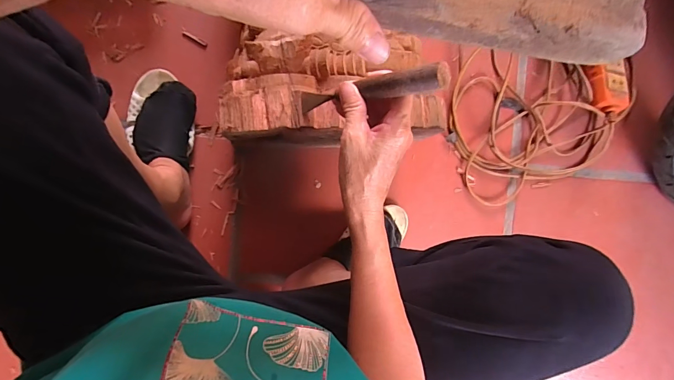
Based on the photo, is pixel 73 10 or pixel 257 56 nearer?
pixel 257 56

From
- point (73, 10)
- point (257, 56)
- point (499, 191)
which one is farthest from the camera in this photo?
point (499, 191)

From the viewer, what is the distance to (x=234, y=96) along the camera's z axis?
44.5cm

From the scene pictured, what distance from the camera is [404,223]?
26.04 inches

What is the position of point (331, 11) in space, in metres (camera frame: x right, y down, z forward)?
(-0.002, -0.082, 0.169)

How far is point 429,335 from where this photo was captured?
36.3 cm

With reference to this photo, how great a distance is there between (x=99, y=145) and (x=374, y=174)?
8.74 inches

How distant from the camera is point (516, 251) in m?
0.350

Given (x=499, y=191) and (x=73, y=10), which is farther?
(x=499, y=191)

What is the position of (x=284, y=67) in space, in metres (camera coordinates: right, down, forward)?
(-0.063, -0.145, 0.436)

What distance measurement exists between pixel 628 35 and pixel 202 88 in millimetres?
571

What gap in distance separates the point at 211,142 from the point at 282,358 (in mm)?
405

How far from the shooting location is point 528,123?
705mm

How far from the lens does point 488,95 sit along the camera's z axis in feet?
2.242

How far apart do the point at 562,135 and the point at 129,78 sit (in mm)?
783

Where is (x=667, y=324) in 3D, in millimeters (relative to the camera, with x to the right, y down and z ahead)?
(703, 286, 781)

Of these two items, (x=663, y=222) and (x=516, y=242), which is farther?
(x=663, y=222)

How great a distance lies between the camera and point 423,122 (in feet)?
1.474

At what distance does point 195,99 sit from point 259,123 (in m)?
0.218

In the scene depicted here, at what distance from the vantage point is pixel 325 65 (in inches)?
17.21

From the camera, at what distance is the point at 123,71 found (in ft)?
1.940

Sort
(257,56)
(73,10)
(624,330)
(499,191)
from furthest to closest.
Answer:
1. (499,191)
2. (73,10)
3. (257,56)
4. (624,330)

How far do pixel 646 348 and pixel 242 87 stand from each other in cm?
95.7
